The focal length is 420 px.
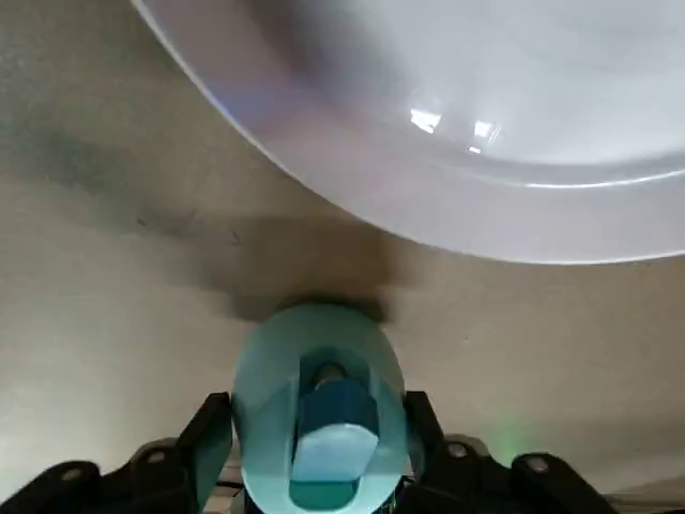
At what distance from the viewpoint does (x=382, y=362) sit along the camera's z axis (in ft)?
0.438

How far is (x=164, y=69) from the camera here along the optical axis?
0.085m

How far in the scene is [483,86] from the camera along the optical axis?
8.5 centimetres

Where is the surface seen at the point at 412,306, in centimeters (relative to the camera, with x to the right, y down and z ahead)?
(2.7, 1.9, 16.3)

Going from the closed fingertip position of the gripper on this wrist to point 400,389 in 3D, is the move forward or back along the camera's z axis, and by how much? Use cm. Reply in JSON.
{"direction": "back", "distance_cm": 2.0}

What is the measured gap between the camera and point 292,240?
130mm

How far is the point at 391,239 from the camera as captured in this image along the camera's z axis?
130mm

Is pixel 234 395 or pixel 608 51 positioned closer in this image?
pixel 608 51

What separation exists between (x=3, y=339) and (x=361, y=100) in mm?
195

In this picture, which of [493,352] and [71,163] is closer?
[71,163]

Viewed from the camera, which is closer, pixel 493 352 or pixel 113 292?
pixel 113 292

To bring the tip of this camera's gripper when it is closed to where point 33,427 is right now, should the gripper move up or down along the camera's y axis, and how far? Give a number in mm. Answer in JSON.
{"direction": "down", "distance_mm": 64}

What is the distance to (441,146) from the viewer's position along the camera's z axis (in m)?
0.094

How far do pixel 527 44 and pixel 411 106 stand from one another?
0.079 ft

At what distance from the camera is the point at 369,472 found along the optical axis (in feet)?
0.412

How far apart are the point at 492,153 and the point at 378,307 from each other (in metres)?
0.082

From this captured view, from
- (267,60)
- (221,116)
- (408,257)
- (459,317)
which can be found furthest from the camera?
(459,317)

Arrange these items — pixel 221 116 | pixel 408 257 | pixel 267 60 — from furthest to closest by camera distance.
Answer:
pixel 408 257 > pixel 221 116 > pixel 267 60

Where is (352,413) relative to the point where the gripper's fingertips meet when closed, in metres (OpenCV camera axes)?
(0.011, -0.015, -0.051)

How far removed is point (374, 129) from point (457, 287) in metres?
0.084

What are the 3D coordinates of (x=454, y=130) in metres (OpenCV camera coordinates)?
(0.025, -0.029, 0.092)

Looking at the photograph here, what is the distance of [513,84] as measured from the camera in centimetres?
8.5

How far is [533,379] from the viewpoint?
22.7 cm

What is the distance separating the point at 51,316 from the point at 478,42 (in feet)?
0.592

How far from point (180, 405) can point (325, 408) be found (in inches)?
7.26

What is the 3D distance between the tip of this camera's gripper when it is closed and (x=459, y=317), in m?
0.066

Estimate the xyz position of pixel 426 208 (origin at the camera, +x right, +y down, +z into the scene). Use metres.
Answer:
(0.019, -0.012, 0.096)
